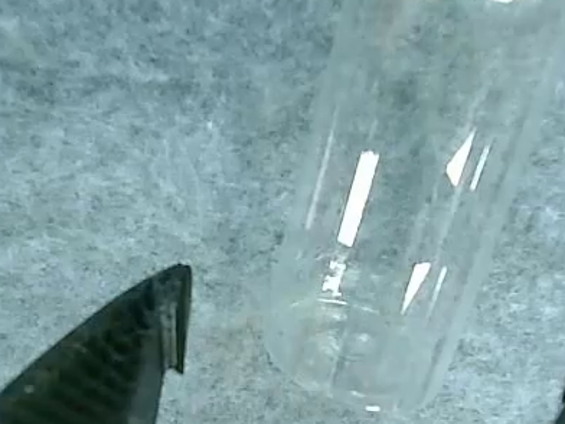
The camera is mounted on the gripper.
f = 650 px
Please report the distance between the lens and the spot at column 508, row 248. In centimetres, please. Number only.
16.4

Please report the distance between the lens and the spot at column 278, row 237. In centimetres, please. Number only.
15.9

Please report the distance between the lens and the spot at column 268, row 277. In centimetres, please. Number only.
16.3

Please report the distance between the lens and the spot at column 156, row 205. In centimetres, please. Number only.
15.3

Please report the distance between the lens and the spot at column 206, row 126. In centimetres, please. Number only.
14.6

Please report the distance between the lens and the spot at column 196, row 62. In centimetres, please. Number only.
14.0

